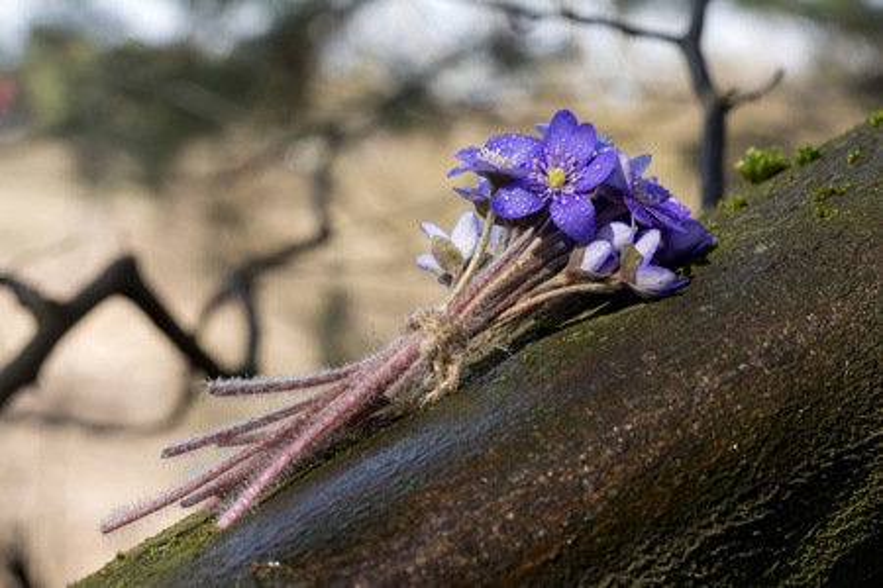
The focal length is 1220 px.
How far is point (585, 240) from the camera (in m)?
0.234
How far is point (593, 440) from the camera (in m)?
0.208
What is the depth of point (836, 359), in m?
0.214
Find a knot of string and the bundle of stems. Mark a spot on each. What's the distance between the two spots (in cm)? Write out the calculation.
Knot of string: at (440, 349), depth ≈ 23.0 cm
Bundle of stems: at (377, 373), depth ≈ 23.0 cm
Difference across the image ≈ 1.3 cm
Depth difference = 23.0 - 23.0 = 0.0 cm
Distance = √(difference across the image² + depth difference²) = √(1.3² + 0.0²) = 1.3 cm
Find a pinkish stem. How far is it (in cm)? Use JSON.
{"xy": [320, 430], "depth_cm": 22.7}
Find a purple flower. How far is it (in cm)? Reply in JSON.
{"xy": [560, 177], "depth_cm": 23.5}
